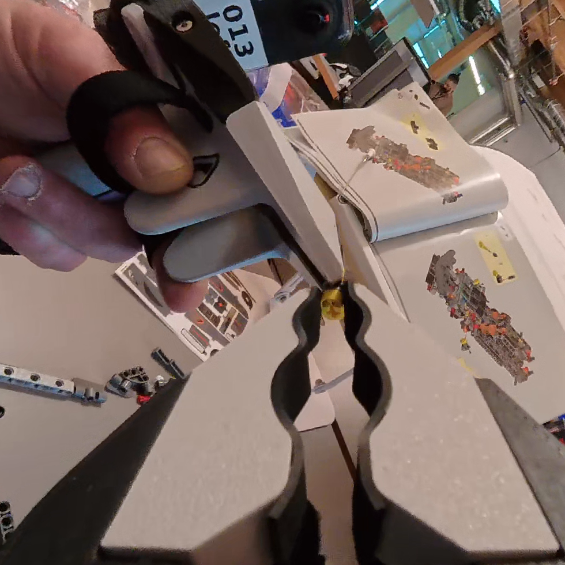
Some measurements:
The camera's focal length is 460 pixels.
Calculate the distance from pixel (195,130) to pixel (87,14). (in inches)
Roughly 21.1 inches
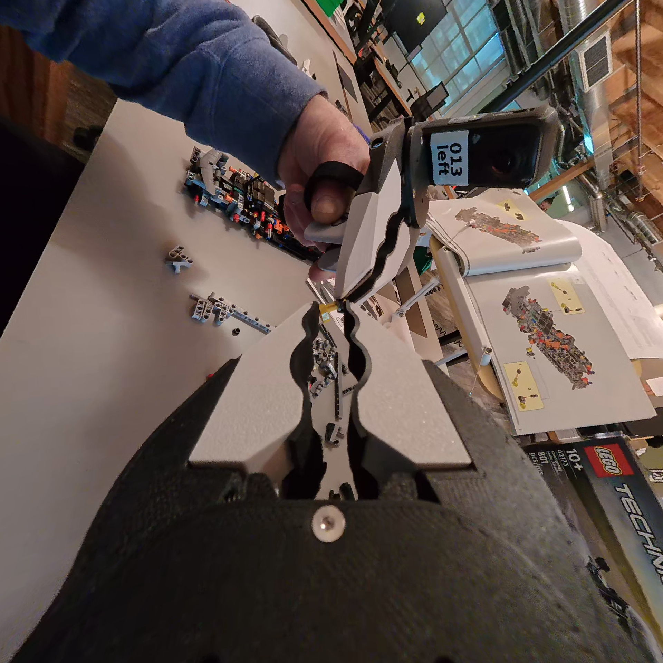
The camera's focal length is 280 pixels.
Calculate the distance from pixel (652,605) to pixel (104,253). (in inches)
Roughly 28.8 inches
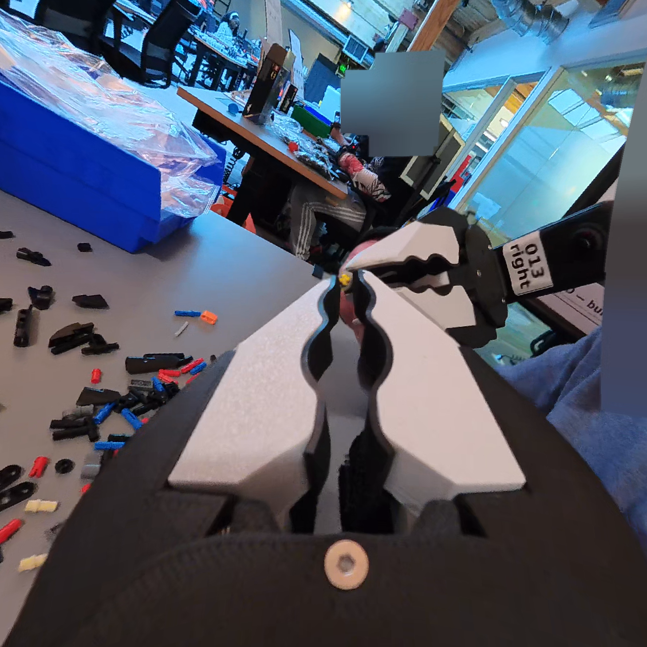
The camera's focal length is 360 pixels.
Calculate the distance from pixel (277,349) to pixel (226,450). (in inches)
Roughly 1.2 inches
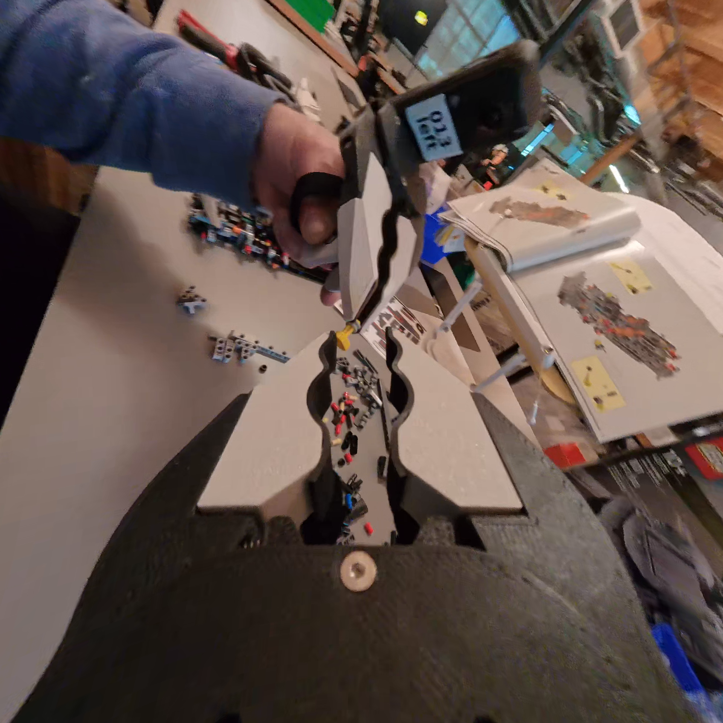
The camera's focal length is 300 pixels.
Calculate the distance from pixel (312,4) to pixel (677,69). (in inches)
Roughly 258.4 inches
